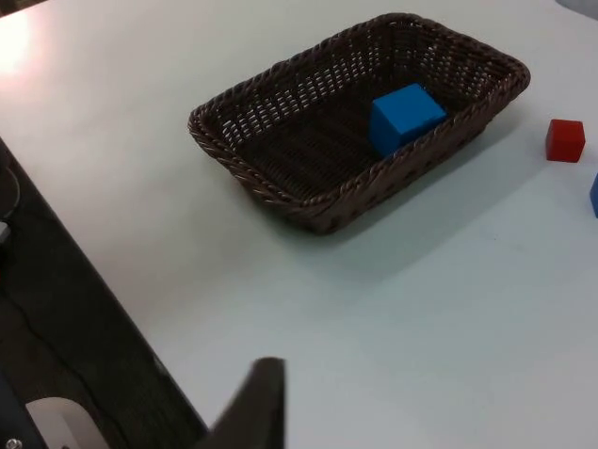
In this picture, how far from the camera is the block @ [405, 115], in cm? Roughly is fine. Answer in JSON.
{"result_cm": 52}
how far away is the dark drop @ [62, 311] from the camera in this shot
Answer in cm. Roughly is fine. Answer in JSON.
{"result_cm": 144}
closest to cam between pixel [20, 319] and pixel [295, 13]? Answer in JSON.
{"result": "pixel [295, 13]"}
Where along the depth axis is pixel [18, 138], counting from the camera, in cm? Roughly is fine. Answer in JSON.
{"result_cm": 63}
Distance, pixel [18, 138] to the dark drop @ [62, 311], in cm? Roughly is fine. Answer in JSON.
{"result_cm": 92}
closer one? pixel [100, 164] / pixel [71, 298]
Answer in JSON.
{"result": "pixel [100, 164]"}
